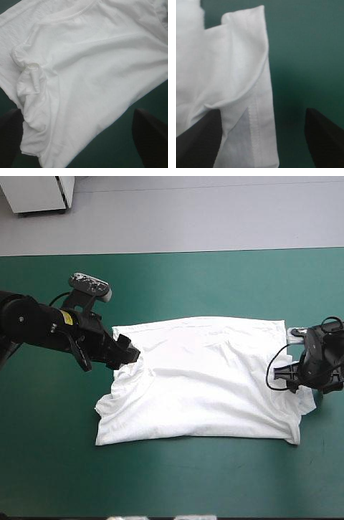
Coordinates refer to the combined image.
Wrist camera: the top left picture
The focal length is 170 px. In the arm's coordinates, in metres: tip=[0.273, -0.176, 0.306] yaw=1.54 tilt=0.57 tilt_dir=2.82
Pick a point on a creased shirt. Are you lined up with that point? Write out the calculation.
Creased shirt: at (99, 59)
Where the gripper would land: (58, 113)
Offset right in the image ≈ 0.092 m
Offset up in the image ≈ 0.111 m
Image right, in the arm's axes = (cos(yaw), sin(yaw)) = (cos(1.54), sin(1.54)) = (0.031, 1.000)
Image up, in the arm's axes = (-sin(yaw), cos(yaw)) = (-1.000, 0.031)
Move = offset right × image right + offset up × image up = 0.092 × (0.031, 1.000) + 0.111 × (-1.000, 0.031) = (-0.108, 0.095) m
Goal = tip + move = (0.273, -0.176) + (-0.108, 0.095) = (0.165, -0.081) m
Length of the move = √((-0.108)² + 0.095²) = 0.144 m
Lined up (within 0.02 m)? 0.144 ≥ 0.02, so no
